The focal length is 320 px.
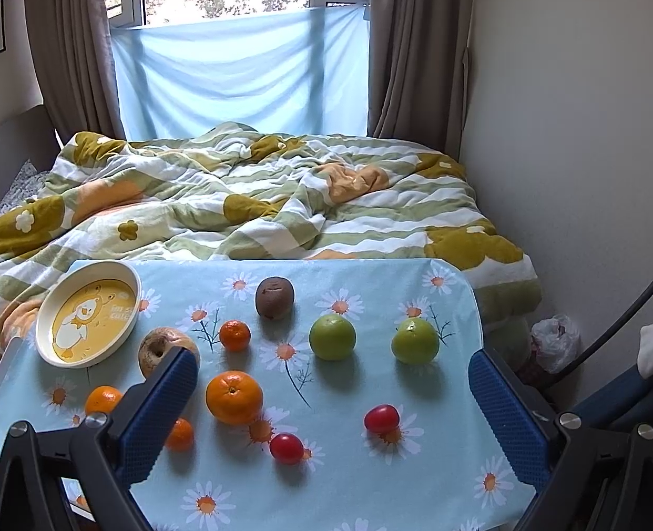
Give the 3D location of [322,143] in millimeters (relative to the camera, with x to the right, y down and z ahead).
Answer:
(-19, -496, 1250)

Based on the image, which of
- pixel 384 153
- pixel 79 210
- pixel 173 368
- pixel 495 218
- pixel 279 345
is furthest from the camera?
pixel 384 153

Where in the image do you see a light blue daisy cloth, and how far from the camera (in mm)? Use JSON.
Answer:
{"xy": [356, 495], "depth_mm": 252}

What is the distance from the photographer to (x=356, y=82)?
1.41m

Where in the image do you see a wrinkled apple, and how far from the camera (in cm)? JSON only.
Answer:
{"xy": [156, 348], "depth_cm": 30.8}

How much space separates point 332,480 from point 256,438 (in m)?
0.09

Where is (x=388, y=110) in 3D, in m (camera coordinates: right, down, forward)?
(0.281, -0.710, 1.339)

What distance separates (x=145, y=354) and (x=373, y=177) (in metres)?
0.87

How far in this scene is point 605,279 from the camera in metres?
0.55

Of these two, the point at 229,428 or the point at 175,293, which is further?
the point at 175,293

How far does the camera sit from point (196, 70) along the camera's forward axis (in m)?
1.30

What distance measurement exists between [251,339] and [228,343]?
0.04 meters

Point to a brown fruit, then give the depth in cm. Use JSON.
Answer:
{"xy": [275, 296], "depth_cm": 39.9}

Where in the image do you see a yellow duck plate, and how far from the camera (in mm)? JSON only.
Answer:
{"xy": [89, 314], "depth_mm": 393}

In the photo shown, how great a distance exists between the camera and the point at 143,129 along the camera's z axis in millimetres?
1462

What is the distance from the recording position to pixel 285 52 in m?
1.29

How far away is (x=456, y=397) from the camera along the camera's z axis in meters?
0.33

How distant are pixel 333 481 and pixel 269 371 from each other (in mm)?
146

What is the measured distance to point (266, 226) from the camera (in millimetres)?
726

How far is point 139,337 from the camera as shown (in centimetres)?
38.1

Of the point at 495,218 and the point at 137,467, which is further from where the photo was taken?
the point at 495,218
